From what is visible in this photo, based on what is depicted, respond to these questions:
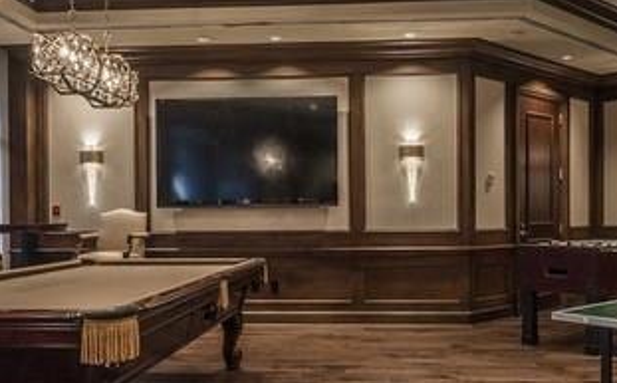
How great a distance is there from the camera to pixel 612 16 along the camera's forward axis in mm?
6757

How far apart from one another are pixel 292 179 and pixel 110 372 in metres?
4.43

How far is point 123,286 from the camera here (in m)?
3.45

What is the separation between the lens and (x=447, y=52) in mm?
6735

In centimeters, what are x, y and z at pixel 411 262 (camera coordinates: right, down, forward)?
(108, 75, 675)

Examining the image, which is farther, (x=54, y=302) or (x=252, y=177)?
(x=252, y=177)

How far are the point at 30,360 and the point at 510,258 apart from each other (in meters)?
5.72

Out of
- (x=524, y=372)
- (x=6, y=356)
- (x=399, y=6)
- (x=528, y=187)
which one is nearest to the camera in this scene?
(x=6, y=356)

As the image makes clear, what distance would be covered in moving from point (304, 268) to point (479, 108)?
250 cm

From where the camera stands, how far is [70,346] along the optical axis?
2328mm

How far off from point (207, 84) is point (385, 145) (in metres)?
2.01

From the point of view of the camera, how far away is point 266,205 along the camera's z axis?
22.8 feet

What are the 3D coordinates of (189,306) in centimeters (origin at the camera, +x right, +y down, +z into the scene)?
(-56, 55, 313)

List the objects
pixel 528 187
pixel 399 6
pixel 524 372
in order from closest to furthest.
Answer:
pixel 524 372
pixel 399 6
pixel 528 187

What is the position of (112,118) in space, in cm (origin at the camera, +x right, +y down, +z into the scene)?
(-207, -77, 716)

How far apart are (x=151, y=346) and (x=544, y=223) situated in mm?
5966

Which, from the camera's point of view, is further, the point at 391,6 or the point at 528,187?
the point at 528,187

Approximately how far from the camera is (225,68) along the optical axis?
709cm

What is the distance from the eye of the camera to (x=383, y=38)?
6692mm

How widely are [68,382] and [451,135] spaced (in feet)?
16.6

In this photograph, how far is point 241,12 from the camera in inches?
246

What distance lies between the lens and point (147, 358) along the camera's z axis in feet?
9.35

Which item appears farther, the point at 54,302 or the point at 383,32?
the point at 383,32
